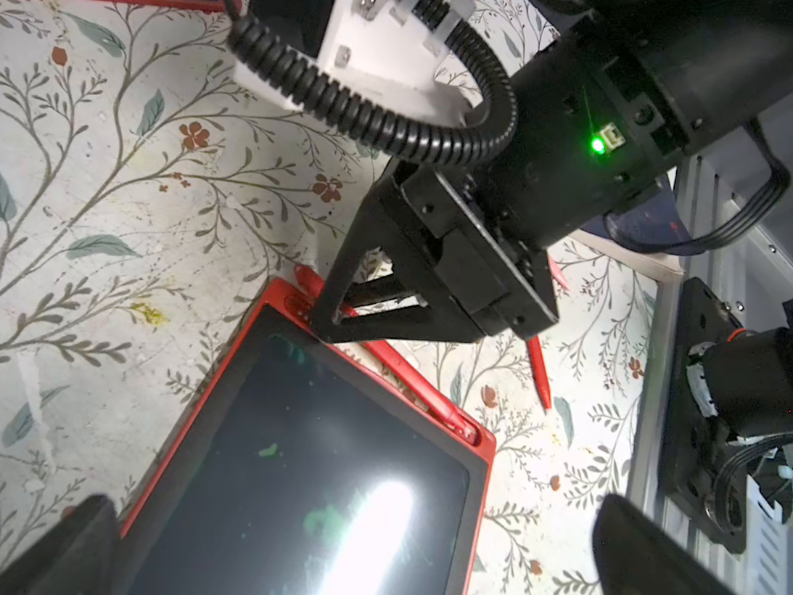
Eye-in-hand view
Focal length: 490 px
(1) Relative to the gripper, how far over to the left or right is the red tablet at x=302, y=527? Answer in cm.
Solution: 2.0 cm left
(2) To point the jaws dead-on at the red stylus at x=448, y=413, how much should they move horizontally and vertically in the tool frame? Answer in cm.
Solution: 4.9 cm right, then 9.9 cm down
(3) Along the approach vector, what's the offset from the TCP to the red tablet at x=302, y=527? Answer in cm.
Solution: 6.3 cm
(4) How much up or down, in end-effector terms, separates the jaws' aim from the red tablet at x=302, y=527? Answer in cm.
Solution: 9.5 cm down
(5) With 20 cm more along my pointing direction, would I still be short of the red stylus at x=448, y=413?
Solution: No
